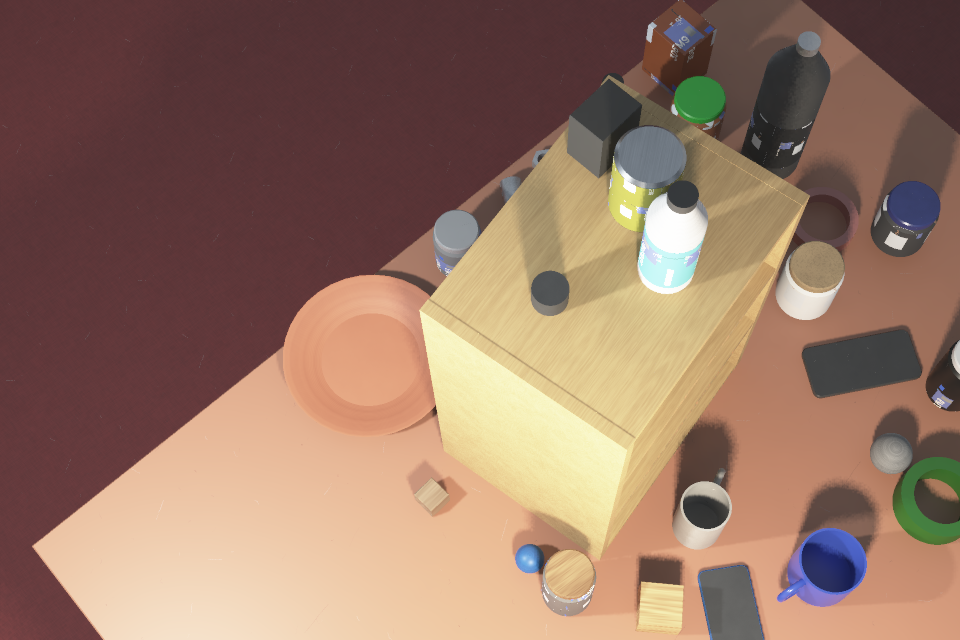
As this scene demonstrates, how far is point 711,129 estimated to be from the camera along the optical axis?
6.725 feet

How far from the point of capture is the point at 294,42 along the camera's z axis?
298.7cm

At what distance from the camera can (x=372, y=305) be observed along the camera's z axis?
2.027 m

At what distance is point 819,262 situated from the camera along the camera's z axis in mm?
1922

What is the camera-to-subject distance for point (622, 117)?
57.41 inches

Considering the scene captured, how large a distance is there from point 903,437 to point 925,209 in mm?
329

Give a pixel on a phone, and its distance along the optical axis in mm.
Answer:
(861, 363), 1972 mm

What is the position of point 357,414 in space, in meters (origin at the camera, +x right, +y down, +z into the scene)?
(-0.174, 0.134, 1.962)

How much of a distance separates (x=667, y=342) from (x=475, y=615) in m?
0.592

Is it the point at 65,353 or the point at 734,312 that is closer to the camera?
the point at 734,312

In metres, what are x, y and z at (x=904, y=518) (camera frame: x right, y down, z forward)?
(0.574, 0.268, 1.865)

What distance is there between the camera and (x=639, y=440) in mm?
1582

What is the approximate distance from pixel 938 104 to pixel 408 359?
1.477 metres

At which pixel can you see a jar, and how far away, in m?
(568,582), 1.751 m

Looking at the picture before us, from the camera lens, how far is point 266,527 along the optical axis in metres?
1.913

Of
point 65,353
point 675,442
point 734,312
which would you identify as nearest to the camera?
point 734,312

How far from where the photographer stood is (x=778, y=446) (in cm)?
193.7

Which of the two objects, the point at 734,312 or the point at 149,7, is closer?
the point at 734,312

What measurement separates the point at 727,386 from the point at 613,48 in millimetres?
1199
